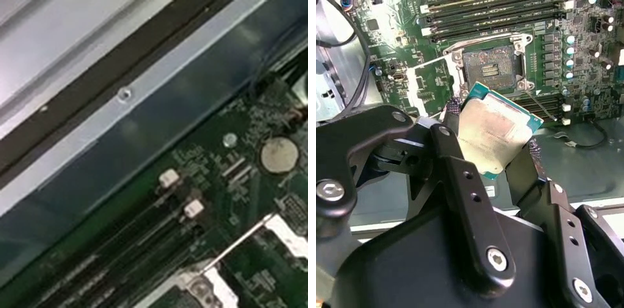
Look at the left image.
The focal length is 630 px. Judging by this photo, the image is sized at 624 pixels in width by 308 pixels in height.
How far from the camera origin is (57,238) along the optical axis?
335 millimetres

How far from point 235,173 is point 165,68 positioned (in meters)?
0.153

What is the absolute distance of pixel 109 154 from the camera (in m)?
0.269

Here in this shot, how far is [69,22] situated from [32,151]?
20.6 centimetres

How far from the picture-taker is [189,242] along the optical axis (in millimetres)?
327

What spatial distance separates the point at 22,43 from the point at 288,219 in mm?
187

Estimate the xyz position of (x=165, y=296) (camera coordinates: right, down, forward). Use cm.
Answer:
(0.6, 7.6, 32.6)

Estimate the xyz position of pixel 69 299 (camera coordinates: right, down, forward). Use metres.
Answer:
(-0.045, 0.078, 0.330)

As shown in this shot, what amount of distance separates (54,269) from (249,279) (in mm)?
104

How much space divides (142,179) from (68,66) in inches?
3.43

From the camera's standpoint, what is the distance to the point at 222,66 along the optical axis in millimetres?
274

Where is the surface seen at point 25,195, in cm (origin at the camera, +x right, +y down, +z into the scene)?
(-3.9, 1.3, 19.2)

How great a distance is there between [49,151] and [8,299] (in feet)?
0.546

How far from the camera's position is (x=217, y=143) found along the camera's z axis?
0.343 metres

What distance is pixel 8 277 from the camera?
333mm

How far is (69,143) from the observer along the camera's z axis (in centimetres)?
19.3

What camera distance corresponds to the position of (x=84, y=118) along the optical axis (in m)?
0.194

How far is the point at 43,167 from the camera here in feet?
0.632
